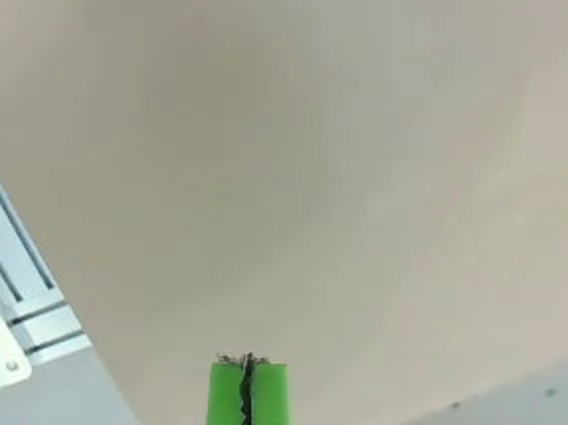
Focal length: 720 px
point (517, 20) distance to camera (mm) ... 364
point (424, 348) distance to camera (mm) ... 435
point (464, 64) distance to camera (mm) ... 371
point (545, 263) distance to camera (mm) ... 421
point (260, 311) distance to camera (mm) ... 414
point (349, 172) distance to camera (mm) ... 387
